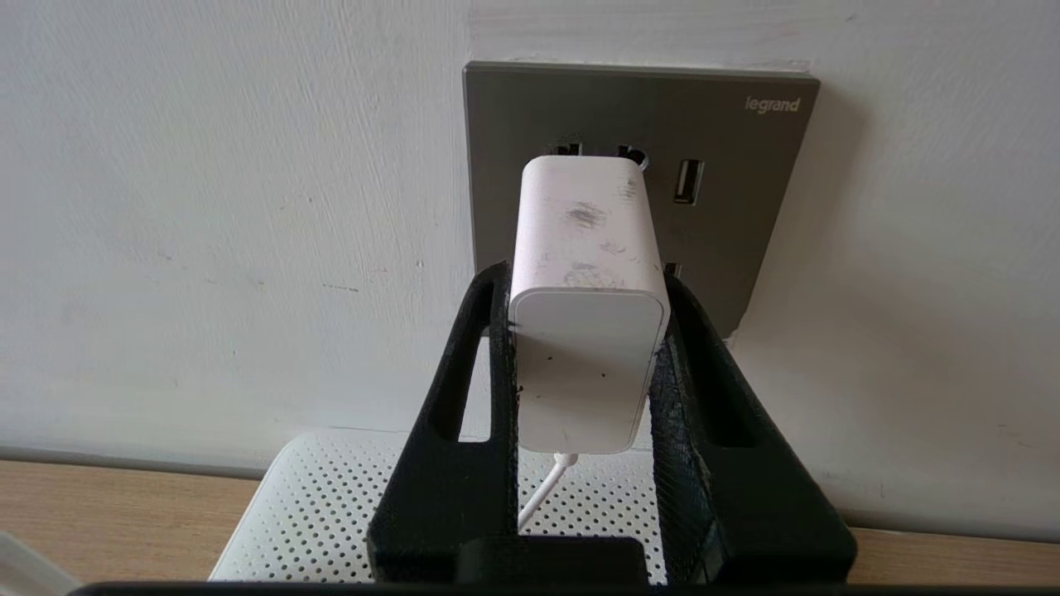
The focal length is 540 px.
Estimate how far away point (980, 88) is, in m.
0.133
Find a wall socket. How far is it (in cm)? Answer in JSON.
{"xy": [744, 215], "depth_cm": 15.2}
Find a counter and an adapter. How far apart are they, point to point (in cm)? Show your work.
Counter: pixel (108, 521), depth ≈ 25.5 cm
Adapter: pixel (590, 307), depth ≈ 10.1 cm
Gap in the image plane ≈ 23.8 cm
Depth gap = 25.5 − 10.1 = 15.4 cm
Distance = √(gap in the image plane² + depth gap²) = √(23.8² + 15.4²) = 28.3 cm
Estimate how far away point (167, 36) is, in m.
0.148
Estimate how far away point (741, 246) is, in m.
0.159
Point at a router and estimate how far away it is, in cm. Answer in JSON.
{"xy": [323, 506], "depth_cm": 22.0}
